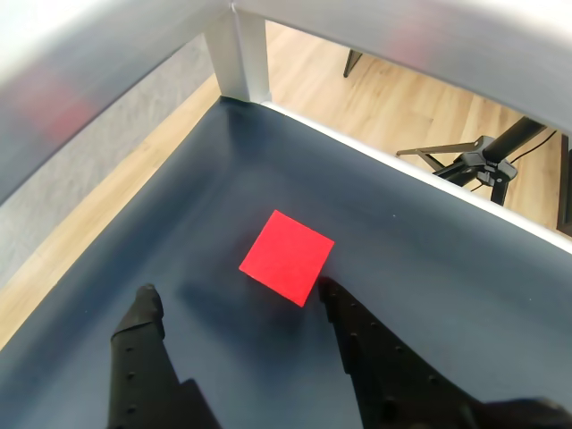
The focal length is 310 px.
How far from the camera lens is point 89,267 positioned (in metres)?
0.165
